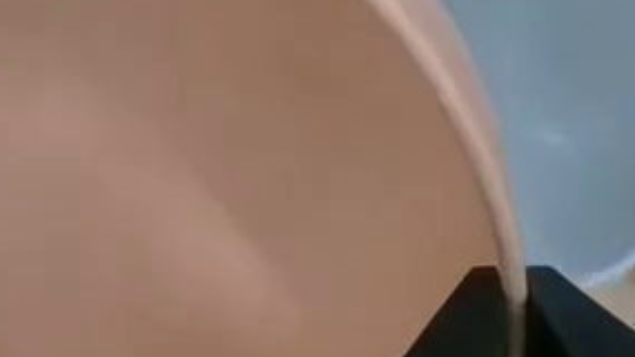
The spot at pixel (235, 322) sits 5.7 in from the camera.
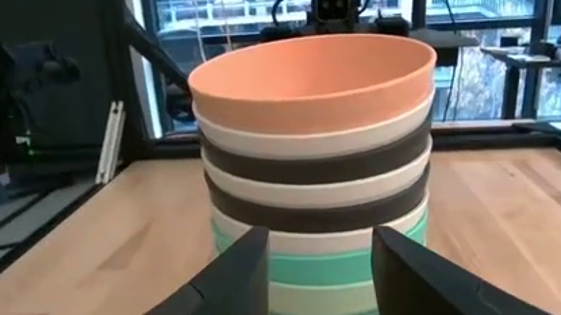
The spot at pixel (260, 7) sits 135.0 in from the camera.
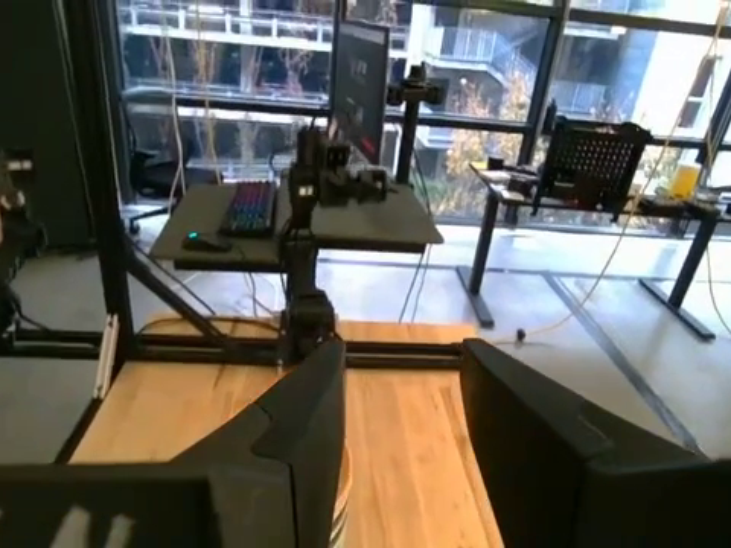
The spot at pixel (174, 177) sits 137.3 in from the camera.
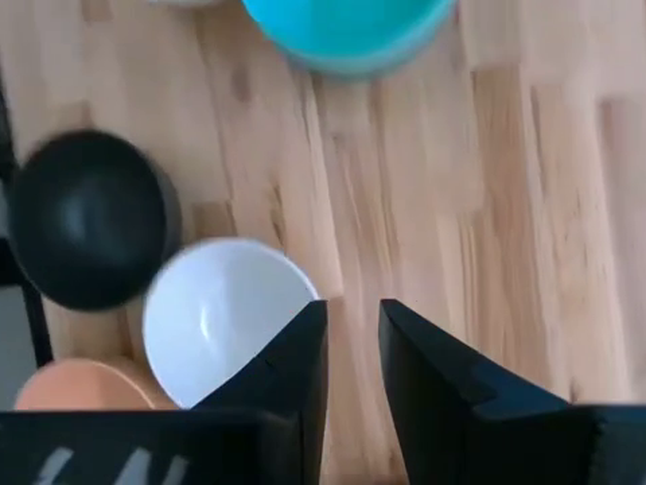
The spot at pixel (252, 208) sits 16.2 in from the camera.
